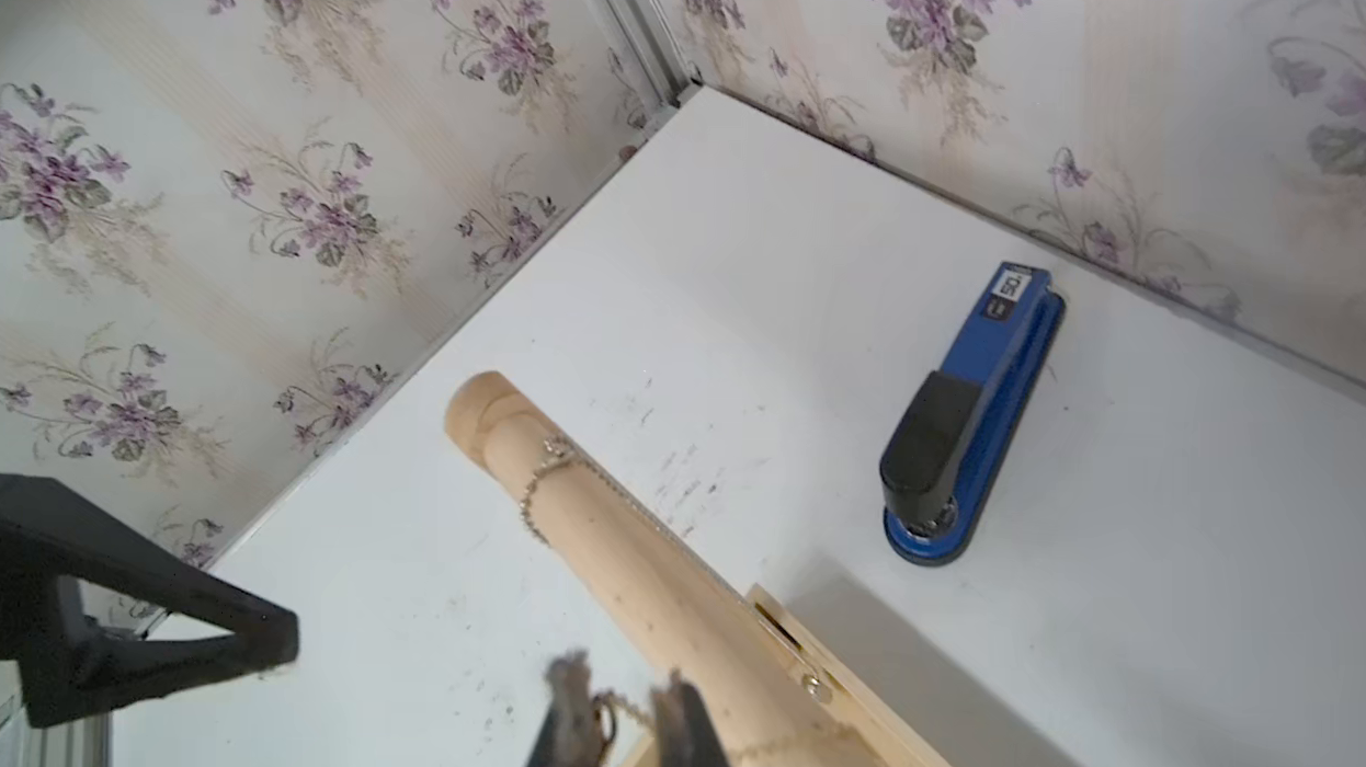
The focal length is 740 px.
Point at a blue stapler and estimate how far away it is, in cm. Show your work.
Position in the image: (942, 460)
Endpoints: (902, 556), (1022, 265)
Size in the image = √((1022 − 902)² + (556 − 265)²) = 315 px
True size ≈ 15.3 cm
Distance from the camera = focal length × true size / size in the image = 740 × 15.3 / 315 = 35.9 cm
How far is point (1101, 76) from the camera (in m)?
0.35
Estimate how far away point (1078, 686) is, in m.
0.31
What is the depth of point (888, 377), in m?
0.43
